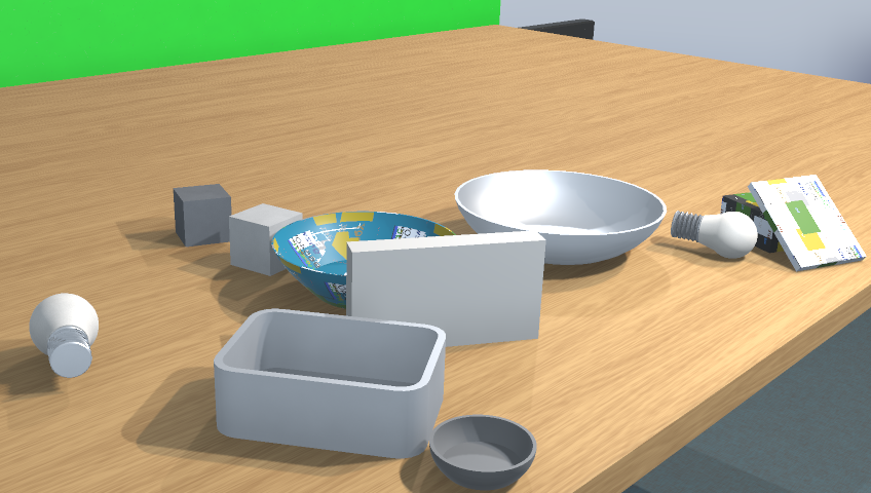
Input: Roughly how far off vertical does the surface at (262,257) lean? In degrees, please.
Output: 0
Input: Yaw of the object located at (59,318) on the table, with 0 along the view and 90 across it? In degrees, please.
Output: 24
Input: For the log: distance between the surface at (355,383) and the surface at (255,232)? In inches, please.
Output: 11
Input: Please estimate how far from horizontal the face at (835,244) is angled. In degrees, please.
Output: 37
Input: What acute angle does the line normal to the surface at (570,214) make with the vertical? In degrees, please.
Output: 34
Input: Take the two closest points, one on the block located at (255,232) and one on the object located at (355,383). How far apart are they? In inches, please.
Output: 6
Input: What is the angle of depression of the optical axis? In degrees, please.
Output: 20
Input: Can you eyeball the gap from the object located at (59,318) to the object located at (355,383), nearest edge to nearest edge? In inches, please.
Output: 4
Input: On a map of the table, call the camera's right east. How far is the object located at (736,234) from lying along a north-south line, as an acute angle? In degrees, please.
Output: 62
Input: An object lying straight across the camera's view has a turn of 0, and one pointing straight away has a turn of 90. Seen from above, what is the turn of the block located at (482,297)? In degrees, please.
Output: 15
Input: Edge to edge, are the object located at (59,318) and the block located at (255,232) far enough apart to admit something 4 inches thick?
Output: yes
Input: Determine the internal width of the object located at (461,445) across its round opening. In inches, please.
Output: 2
